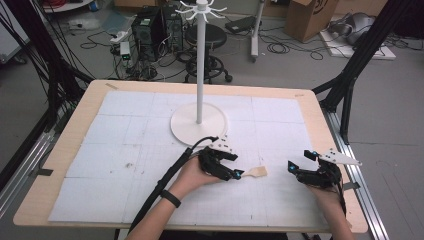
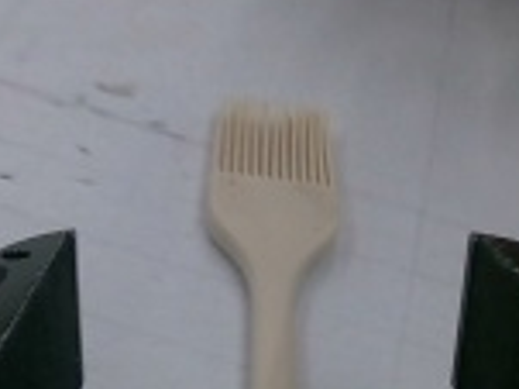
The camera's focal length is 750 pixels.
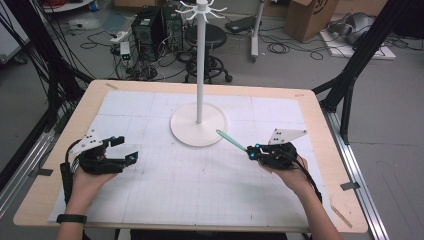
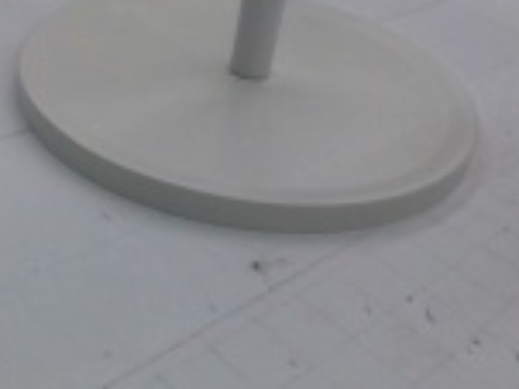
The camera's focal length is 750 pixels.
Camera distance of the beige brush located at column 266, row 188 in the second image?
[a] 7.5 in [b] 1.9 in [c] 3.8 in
a
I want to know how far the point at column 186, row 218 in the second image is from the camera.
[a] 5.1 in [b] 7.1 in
b
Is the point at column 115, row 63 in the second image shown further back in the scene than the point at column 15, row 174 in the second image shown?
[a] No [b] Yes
b
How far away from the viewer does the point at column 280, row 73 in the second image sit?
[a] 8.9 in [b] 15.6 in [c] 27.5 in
a
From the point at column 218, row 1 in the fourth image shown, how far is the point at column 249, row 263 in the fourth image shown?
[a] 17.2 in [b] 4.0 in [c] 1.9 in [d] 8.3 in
d
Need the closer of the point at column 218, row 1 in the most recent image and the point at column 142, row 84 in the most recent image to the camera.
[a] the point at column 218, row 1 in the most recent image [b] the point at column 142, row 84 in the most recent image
b
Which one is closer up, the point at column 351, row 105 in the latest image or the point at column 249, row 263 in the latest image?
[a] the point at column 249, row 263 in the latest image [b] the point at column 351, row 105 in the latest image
a
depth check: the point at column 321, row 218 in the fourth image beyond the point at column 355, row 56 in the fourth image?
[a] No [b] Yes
a
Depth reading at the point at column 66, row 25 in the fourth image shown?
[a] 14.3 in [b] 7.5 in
a
